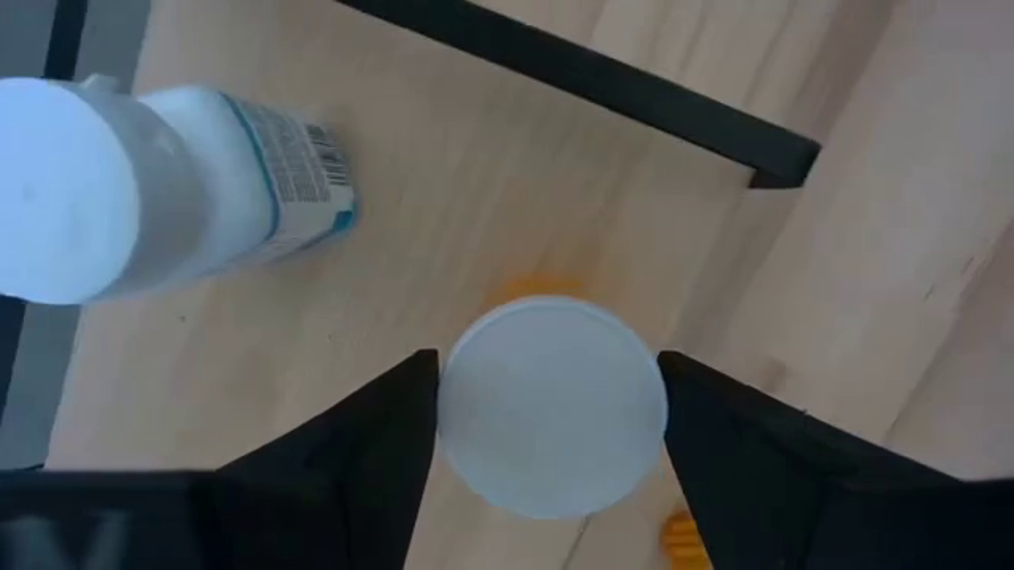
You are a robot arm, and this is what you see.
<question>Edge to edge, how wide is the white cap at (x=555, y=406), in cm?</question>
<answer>about 4.3 centimetres</answer>
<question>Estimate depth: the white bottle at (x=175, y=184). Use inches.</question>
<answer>about 3.6 inches</answer>
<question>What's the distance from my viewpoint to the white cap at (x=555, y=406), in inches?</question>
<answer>about 3.8 inches</answer>
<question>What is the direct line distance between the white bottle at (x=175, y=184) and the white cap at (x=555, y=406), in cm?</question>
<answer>about 8.0 centimetres</answer>
